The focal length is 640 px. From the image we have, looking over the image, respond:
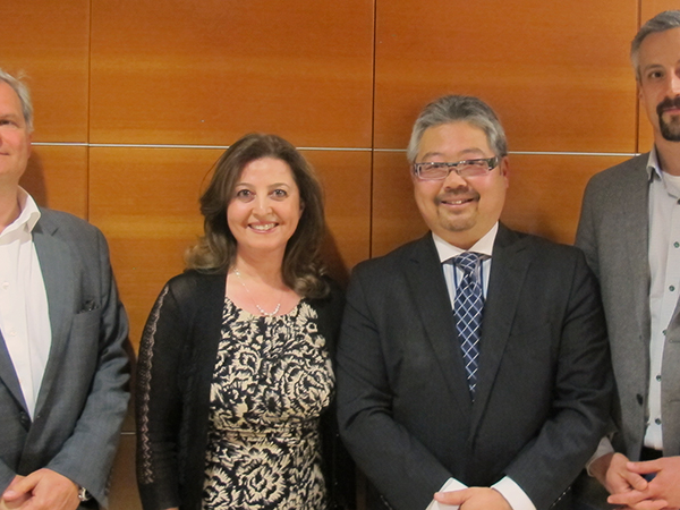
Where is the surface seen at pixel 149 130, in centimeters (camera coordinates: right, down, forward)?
(-81, -53, 269)

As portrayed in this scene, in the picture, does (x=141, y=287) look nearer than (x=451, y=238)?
No

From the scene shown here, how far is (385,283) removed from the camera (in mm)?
2298

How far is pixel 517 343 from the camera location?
215 centimetres

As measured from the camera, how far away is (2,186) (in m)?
2.20

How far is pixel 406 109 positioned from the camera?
2.83m

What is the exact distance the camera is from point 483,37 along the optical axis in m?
2.87

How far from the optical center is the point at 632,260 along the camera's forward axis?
7.57 ft

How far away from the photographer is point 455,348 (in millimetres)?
2147

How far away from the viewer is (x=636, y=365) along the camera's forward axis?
2.23 metres

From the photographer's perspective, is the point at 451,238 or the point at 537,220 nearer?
the point at 451,238

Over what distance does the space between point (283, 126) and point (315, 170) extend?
9.8 inches

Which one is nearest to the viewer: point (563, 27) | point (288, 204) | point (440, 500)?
point (440, 500)

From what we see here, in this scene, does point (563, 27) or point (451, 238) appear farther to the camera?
point (563, 27)

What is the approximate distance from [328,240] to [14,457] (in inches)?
57.9

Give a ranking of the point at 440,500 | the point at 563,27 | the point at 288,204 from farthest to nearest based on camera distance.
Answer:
the point at 563,27, the point at 288,204, the point at 440,500

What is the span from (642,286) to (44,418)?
2102 millimetres

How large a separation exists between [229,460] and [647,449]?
1.48 metres

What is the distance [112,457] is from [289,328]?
2.54 feet

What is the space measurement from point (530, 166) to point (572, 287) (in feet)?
2.82

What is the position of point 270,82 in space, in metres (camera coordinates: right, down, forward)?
(-0.30, -0.75, 2.75)

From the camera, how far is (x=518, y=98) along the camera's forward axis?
2.89 m

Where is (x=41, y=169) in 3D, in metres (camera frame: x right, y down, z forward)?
(-1.26, -0.36, 2.64)
